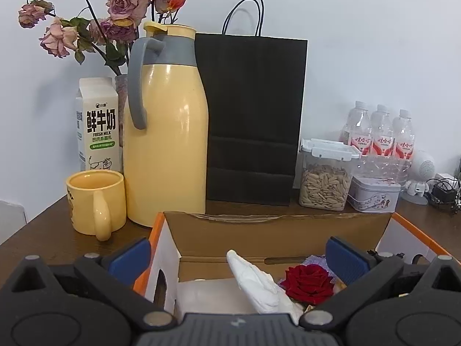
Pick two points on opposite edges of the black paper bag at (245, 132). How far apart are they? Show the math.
Real size ≈ 32.4 cm
Edges: (241, 201), (251, 36)
Size in pixels = sqrt((251 - 241)^2 + (201 - 36)^2) = 165 px
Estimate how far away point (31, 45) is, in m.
0.56
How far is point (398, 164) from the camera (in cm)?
58.5
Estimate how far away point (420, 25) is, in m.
0.53
